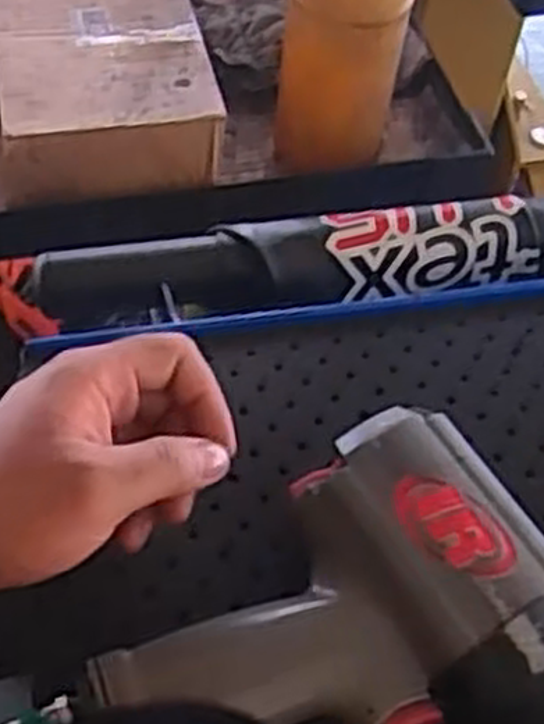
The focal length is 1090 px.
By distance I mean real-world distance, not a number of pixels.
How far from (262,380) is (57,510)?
6.47 inches

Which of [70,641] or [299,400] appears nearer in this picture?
[70,641]

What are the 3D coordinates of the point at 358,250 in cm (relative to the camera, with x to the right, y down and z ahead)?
(4.9, -6.4, 62.2)

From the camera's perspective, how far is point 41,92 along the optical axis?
747mm

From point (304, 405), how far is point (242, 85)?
446mm

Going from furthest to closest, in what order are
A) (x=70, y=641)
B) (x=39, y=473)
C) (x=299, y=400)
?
(x=299, y=400) → (x=70, y=641) → (x=39, y=473)

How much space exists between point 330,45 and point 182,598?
16.52 inches

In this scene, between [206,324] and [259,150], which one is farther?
[259,150]

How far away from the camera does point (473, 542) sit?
16.21 inches

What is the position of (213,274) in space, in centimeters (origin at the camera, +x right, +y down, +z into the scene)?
(-3.4, -5.1, 62.4)

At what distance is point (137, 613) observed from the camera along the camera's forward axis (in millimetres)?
466

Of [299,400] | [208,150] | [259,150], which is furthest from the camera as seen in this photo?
[259,150]

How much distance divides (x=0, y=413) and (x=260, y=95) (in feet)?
1.786

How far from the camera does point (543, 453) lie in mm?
512

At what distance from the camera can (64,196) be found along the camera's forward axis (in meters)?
0.764

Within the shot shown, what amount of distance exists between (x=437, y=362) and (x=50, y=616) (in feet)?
0.713

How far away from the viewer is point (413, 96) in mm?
910

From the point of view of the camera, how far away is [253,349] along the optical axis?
1.761ft

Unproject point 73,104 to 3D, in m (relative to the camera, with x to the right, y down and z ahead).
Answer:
(-0.139, -0.179, 0.742)

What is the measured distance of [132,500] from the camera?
1.273 feet

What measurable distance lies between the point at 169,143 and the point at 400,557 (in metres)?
0.414

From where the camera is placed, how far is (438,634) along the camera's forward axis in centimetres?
40.2
